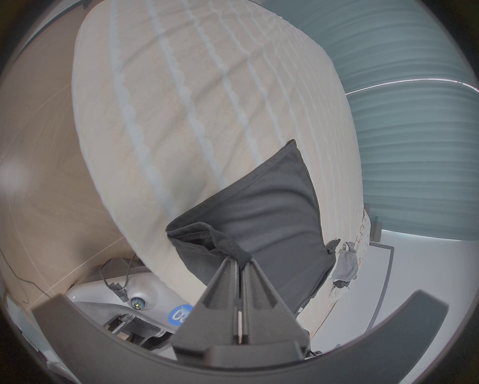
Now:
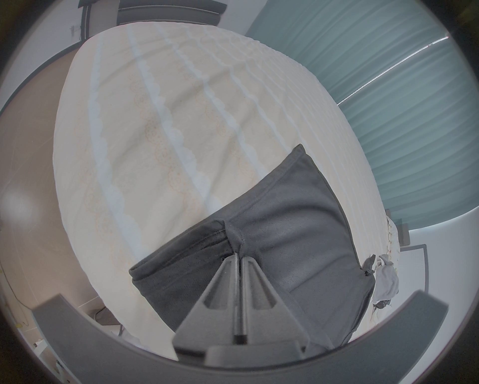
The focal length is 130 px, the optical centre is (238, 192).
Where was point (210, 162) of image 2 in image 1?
[223, 152]
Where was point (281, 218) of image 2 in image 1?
[266, 196]
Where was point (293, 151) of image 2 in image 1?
[286, 145]
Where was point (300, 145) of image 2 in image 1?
[293, 140]
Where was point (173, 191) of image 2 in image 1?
[197, 172]
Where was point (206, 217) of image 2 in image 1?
[218, 192]
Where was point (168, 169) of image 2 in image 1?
[194, 155]
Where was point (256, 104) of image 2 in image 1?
[265, 98]
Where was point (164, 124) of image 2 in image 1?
[190, 116]
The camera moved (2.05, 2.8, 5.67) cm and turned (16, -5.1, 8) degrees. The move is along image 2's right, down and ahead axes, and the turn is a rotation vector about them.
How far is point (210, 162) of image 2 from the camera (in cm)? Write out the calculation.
In image 1: (223, 152)
Lens distortion: small
With the camera's turn undone = (223, 152) rotated by (-16, 5.1, -8) degrees = (232, 191)
Shift in y = 191 - 162 = 29 px
Pixels from centre = 191 - 192 = -1 px
Depth = (focal length × move down - pixels from centre × move ahead) / shift = (130 × 2.8 - (-1) × 5.67) / 29 = (364 - (-5.67)) / 29 = 369.67 / 29 = 12.7 cm
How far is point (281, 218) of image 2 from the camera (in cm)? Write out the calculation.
In image 1: (266, 196)
Lens distortion: small
With the camera's turn undone = (266, 196) rotated by (-16, 5.1, -8) degrees = (283, 229)
Shift in y = 229 - 218 = 11 px
Pixels from centre = 229 - 192 = 37 px
Depth = (focal length × move down - pixels from centre × move ahead) / shift = (130 × 2.8 - 37 × 5.67) / 11 = (364 - 209.79) / 11 = 154.21 / 11 = 14.0 cm
